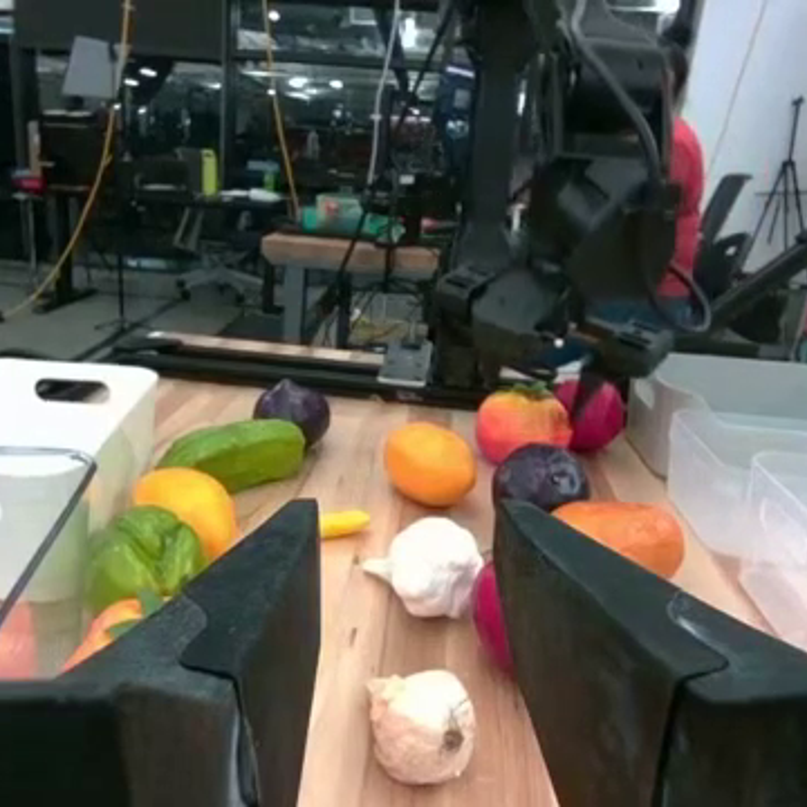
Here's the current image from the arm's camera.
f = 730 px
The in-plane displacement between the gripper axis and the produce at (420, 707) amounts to 2.2 centimetres to the right and 15.9 centimetres down.
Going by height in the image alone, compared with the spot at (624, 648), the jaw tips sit higher.
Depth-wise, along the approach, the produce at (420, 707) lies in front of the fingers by 14.1 centimetres.
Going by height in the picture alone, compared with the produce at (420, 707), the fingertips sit higher.
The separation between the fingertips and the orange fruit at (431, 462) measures 41.9 centimetres.
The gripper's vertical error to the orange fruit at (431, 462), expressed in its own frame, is 15.8 centimetres down.
